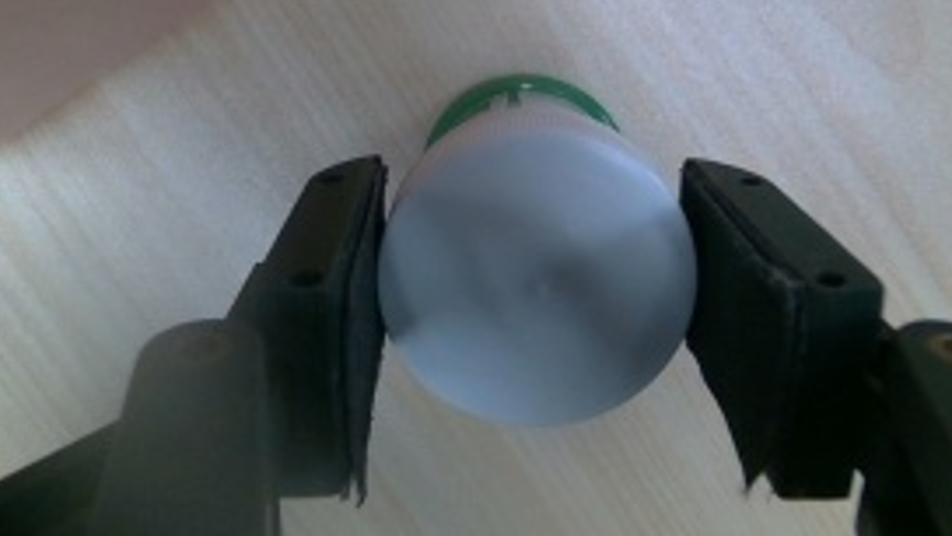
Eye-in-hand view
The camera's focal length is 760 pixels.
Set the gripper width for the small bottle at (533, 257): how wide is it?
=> ~3.6 centimeters
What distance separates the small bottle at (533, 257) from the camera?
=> ~8.6 centimeters
